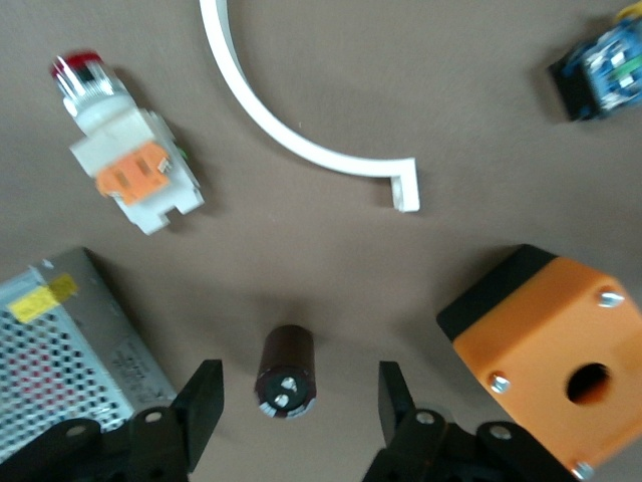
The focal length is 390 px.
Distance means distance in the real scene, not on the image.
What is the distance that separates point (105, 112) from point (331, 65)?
0.350ft

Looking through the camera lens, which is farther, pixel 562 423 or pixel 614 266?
pixel 614 266

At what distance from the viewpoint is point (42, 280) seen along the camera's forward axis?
17.5cm

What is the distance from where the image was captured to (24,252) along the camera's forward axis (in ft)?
0.686

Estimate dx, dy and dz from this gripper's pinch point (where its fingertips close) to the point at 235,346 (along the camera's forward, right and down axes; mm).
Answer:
(62, -41, -3)

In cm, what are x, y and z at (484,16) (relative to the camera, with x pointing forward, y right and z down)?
(18.9, 7.9, -11.2)

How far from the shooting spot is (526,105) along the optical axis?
200 millimetres

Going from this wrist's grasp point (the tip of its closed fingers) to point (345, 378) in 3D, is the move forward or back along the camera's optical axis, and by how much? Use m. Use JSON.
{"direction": "forward", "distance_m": 0.069}

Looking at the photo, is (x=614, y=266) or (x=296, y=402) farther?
(x=614, y=266)

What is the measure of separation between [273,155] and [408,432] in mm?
145

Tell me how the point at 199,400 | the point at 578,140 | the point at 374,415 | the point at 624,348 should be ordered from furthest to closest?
the point at 374,415 > the point at 578,140 > the point at 624,348 > the point at 199,400

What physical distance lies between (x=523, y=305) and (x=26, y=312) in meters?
0.233

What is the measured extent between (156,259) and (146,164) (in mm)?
60

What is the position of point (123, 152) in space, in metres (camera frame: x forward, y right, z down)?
(0.171, -0.089, -0.041)

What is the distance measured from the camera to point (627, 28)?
0.174 metres

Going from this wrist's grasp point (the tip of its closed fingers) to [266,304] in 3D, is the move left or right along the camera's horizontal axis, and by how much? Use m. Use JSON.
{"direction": "left", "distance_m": 0.022}

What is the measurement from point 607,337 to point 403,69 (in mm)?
159

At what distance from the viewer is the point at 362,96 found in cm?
19.6

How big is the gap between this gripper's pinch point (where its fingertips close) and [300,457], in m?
0.109

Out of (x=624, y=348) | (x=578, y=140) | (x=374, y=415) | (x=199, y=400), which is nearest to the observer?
(x=199, y=400)

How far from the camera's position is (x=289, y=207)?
0.682ft

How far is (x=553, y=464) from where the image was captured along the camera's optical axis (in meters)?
0.093

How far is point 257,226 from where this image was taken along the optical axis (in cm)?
21.0

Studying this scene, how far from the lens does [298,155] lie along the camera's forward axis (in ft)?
0.661

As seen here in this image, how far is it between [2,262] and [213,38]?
16.7 cm

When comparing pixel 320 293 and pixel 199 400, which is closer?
pixel 199 400

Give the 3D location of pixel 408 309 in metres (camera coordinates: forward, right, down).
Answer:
(0.224, 0.049, 0.037)
